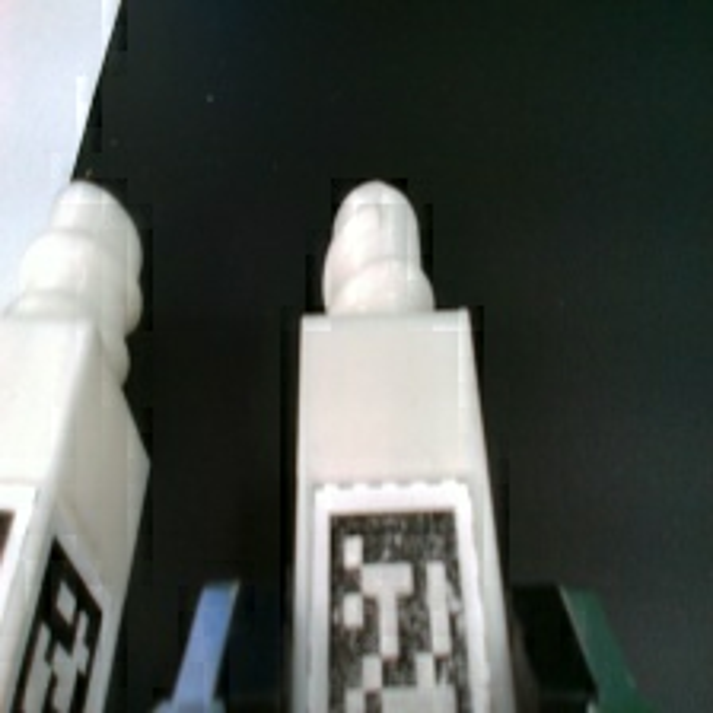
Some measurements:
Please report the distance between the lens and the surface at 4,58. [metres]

The surface at 4,58 sits about 0.164 m away.

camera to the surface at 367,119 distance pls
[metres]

Its depth is about 0.153 m.

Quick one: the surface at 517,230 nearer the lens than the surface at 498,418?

no

